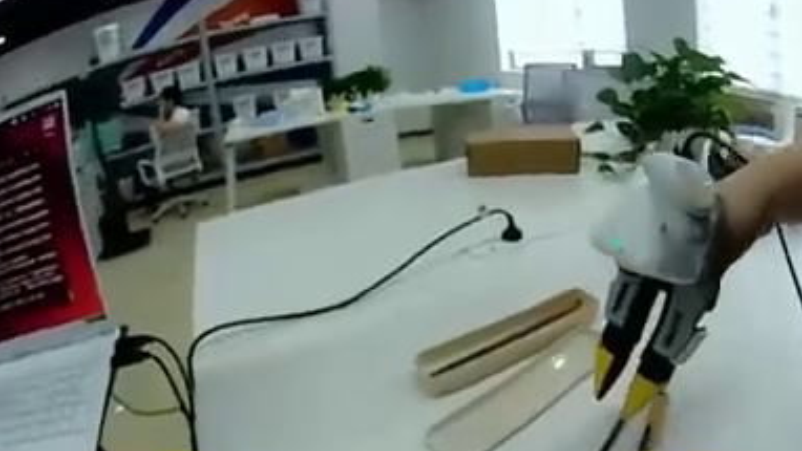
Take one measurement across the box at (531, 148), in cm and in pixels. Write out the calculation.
Actual span ≈ 30.1 cm
Endpoints: (466, 151), (580, 147)
Apparent span = √((580 - 466)² + (151 - 147)²) = 114 px
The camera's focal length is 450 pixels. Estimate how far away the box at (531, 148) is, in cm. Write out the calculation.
Depth = focal length × actual span / apparent span = 450 × 30.1 / 114 = 118.8 cm
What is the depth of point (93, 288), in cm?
33.3
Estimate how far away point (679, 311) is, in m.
0.277
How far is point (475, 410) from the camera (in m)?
0.412
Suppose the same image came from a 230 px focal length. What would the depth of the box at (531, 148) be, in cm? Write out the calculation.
Depth = focal length × actual span / apparent span = 230 × 30.1 / 114 = 60.7 cm
